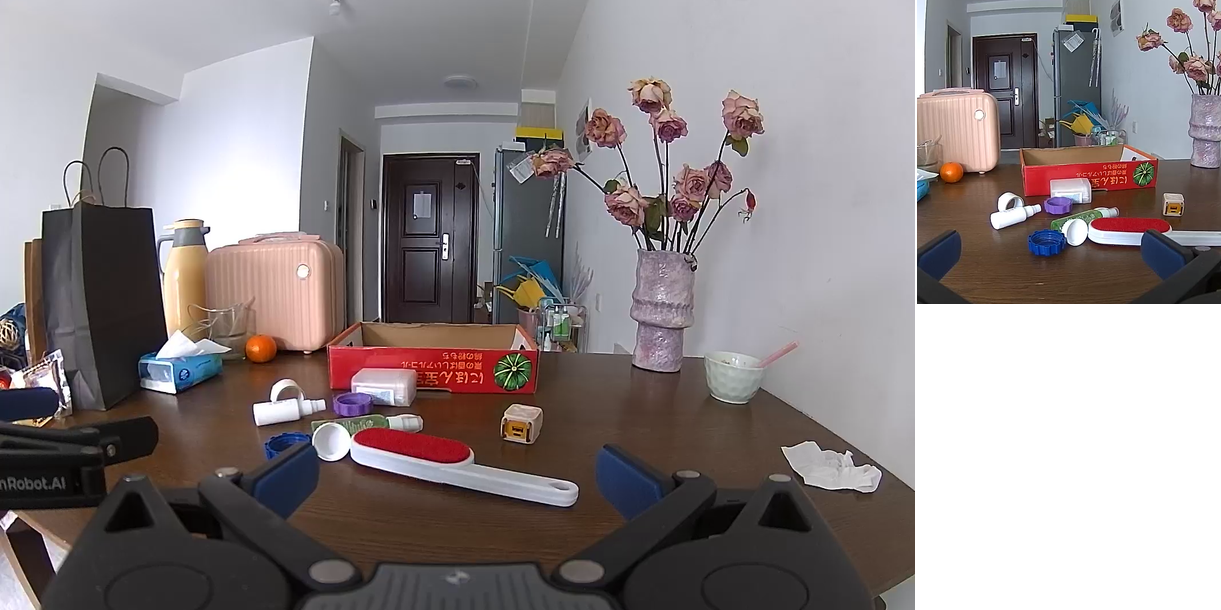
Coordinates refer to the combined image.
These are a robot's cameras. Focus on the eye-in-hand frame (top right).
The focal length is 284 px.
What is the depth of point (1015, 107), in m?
4.969
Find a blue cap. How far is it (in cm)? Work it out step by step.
Location: (1046, 242)
Edges: (1028, 245), (1065, 240)
Apparent size = sqrt((1065 - 1028)^2 + (245 - 240)^2) = 37 px
Real size ≈ 5.3 cm
Depth = focal length * real size / apparent size = 284 * 5.3 / 37 = 40.7 cm
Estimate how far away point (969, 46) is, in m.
4.573
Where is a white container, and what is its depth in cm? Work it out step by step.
Location: (1070, 191)
Edges: (1050, 191), (1091, 191)
Apparent size = 1091 - 1050 = 41 px
Real size ≈ 8.3 cm
Depth = focal length * real size / apparent size = 284 * 8.3 / 41 = 57.5 cm
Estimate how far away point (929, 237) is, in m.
0.432
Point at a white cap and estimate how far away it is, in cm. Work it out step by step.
Location: (1077, 233)
Edges: (1065, 237), (1087, 225)
Apparent size = sqrt((1087 - 1065)^2 + (237 - 225)^2) = 25 px
Real size ≈ 3.8 cm
Depth = focal length * real size / apparent size = 284 * 3.8 / 25 = 43.2 cm
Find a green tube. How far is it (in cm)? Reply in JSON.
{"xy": [1084, 216], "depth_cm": 45.2}
